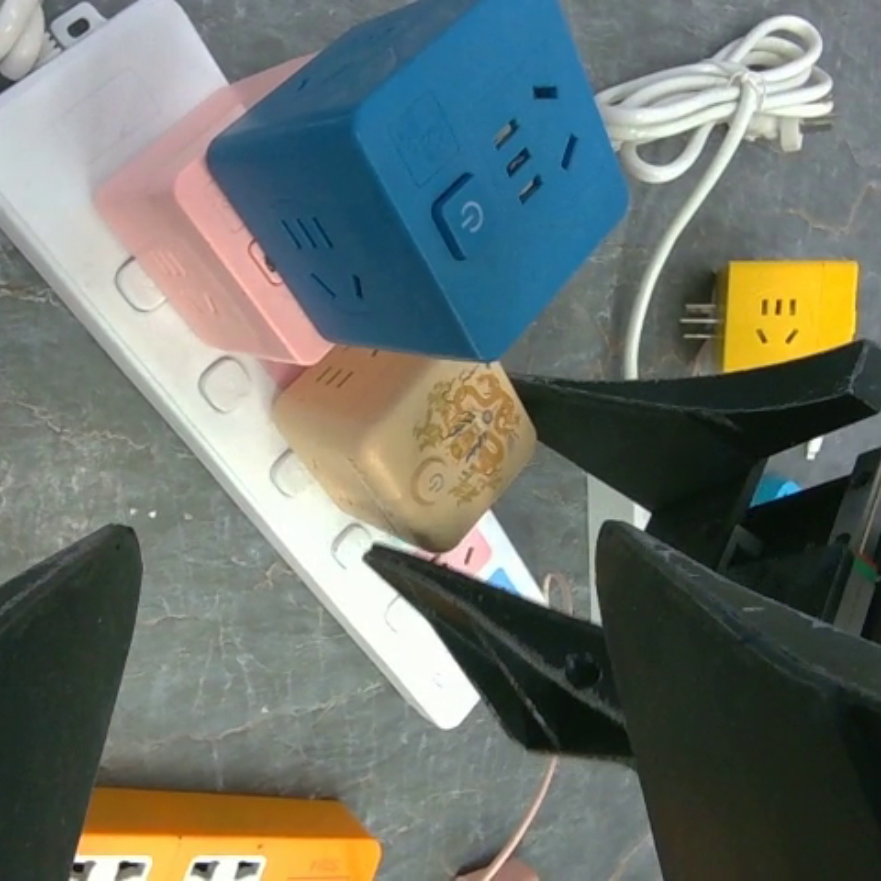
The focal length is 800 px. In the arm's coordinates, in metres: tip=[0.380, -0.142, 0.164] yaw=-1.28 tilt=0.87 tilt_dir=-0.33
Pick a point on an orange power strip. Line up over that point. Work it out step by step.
Orange power strip: pixel (158, 836)
Going straight down, the gripper lands at: (115, 423)
Gap right in the image ≈ -0.004 m
Gap up in the image ≈ -0.145 m
Image right, in the arm's axes = (cos(yaw), sin(yaw)) = (cos(-1.28), sin(-1.28)) = (0.287, -0.958)
Image up, in the arm's axes = (-sin(yaw), cos(yaw)) = (0.958, 0.287)
Move = gap right * image right + gap up * image up = -0.004 * (0.287, -0.958) + (-0.145) * (0.958, 0.287) = (-0.140, -0.038) m
Target = tip + move = (0.380, -0.142) + (-0.140, -0.038) = (0.240, -0.180) m
Distance to move = sqrt((-0.140)^2 + (-0.038)^2) = 0.145 m
Lined up before moving (within 0.02 m)? 0.145 >= 0.02, so no
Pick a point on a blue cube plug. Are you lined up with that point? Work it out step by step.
Blue cube plug: pixel (417, 169)
Going straight down, the gripper lands at: (115, 423)
Gap right in the image ≈ 0.014 m
Gap up in the image ≈ 0.068 m
Image right, in the arm's axes = (cos(yaw), sin(yaw)) = (cos(-1.28), sin(-1.28)) = (0.287, -0.958)
Image up, in the arm's axes = (-sin(yaw), cos(yaw)) = (0.958, 0.287)
Move = gap right * image right + gap up * image up = 0.014 * (0.287, -0.958) + 0.068 * (0.958, 0.287) = (0.069, 0.006) m
Target = tip + move = (0.380, -0.142) + (0.069, 0.006) = (0.449, -0.136) m
Distance to move = sqrt(0.069^2 + 0.006^2) = 0.069 m
Lined up (within 0.02 m)? 0.069 >= 0.02, so no
